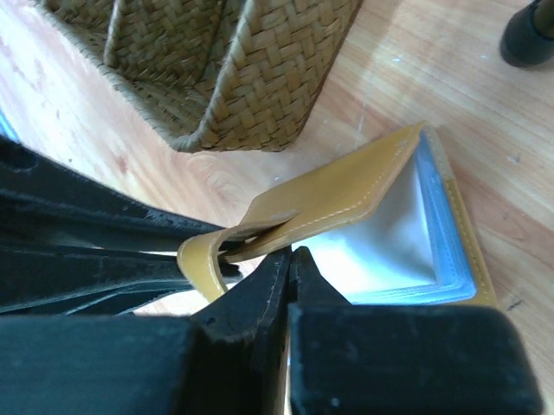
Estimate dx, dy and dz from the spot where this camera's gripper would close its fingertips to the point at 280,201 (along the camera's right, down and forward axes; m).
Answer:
(-0.004, -0.020, 0.015)

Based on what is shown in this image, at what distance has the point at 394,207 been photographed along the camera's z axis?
0.545ft

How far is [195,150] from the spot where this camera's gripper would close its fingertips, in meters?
0.058

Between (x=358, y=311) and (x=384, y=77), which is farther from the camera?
(x=384, y=77)

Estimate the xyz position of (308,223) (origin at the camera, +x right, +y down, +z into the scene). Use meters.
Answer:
(0.010, 0.005, 0.111)

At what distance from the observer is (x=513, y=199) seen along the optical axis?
13.5cm

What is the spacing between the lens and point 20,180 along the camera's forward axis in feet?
0.339

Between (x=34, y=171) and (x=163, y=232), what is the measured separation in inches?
1.60

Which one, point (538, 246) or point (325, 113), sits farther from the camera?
point (325, 113)

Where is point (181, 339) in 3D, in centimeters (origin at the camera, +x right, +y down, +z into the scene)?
(-0.9, 1.3, 3.6)

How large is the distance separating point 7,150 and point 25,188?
0.42 inches

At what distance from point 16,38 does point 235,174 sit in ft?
1.260

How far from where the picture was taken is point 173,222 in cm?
13.2

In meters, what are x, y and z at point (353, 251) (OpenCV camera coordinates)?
(0.039, 0.022, 0.185)

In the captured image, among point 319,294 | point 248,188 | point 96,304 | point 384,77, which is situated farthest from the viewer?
point 248,188

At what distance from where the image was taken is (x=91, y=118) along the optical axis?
1.153ft

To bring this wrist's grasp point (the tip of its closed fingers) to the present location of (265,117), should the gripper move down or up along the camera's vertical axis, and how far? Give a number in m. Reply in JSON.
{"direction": "up", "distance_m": 0.058}

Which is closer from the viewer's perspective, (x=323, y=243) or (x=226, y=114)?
(x=226, y=114)

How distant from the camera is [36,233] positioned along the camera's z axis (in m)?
0.115

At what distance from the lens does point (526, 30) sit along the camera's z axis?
10.5 centimetres

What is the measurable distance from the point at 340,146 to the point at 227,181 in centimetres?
8.7

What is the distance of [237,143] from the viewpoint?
0.563ft

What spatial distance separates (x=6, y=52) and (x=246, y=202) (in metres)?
0.430

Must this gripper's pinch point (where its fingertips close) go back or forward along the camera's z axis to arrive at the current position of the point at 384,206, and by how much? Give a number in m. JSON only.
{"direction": "forward", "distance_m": 0.020}

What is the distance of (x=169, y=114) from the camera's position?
18.9 cm

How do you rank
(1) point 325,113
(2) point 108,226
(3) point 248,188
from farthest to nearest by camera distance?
(3) point 248,188
(1) point 325,113
(2) point 108,226

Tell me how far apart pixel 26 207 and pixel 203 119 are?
0.067 metres
